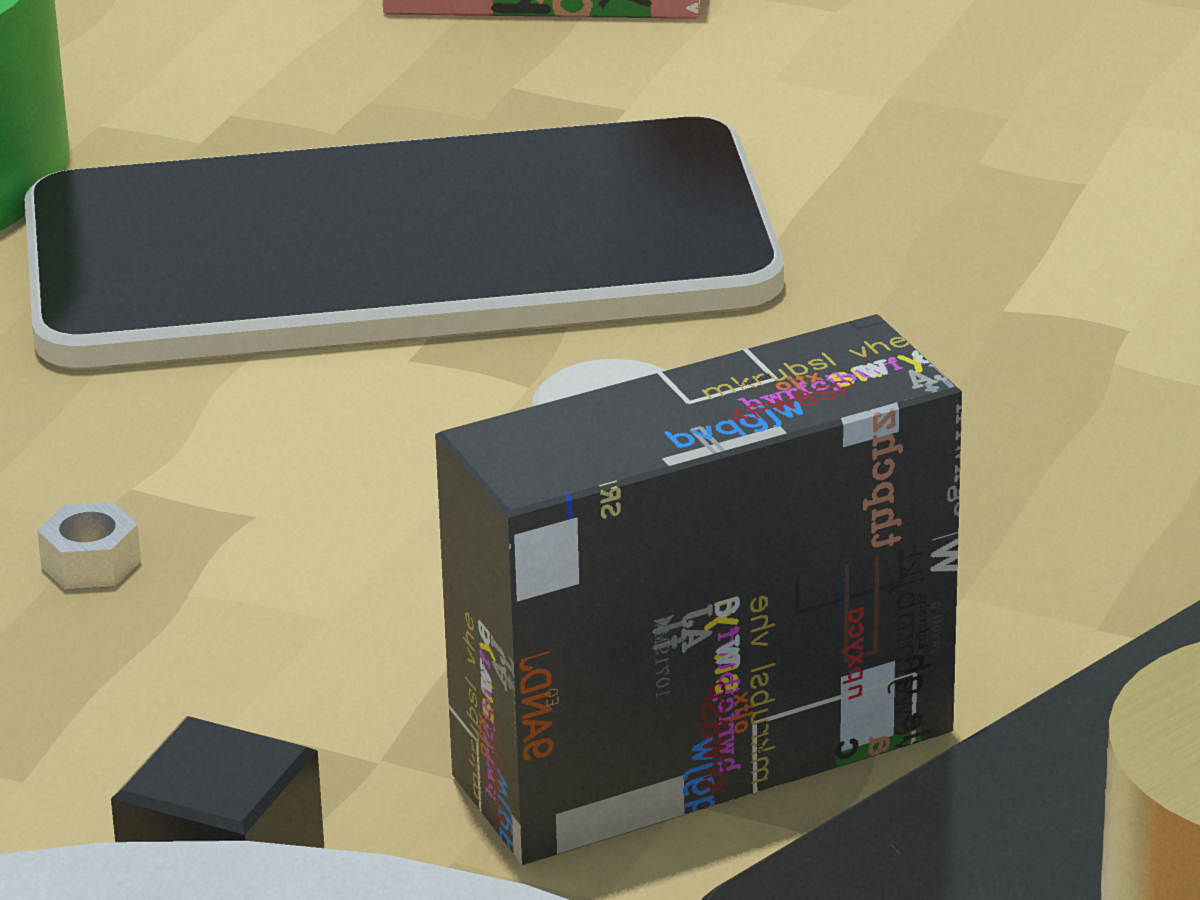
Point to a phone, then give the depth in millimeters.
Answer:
(396, 242), 885 millimeters

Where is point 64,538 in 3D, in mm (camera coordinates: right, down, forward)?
(-98, 16, 792)

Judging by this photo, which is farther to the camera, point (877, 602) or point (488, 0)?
point (488, 0)

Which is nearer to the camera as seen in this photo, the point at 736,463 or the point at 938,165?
the point at 736,463

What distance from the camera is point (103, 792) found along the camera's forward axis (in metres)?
0.739

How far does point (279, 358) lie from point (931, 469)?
19.0cm

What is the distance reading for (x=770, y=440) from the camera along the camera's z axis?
699mm

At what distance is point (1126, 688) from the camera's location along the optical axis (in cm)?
36.0

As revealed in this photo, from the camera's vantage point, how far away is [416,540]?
31.67 inches

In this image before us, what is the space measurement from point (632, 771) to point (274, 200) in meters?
0.223

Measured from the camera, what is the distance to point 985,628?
776 millimetres

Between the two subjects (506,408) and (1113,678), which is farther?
(506,408)

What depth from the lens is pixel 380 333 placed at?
33.99 inches

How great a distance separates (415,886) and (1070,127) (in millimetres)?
323

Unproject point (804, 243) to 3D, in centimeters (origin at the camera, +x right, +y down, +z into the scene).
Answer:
(4.3, -4.3, 89.7)

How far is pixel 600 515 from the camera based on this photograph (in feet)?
2.263

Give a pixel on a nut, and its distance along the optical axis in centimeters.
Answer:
[89, 545], 79.0 centimeters

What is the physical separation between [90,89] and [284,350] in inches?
5.07

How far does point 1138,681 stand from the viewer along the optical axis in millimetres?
360
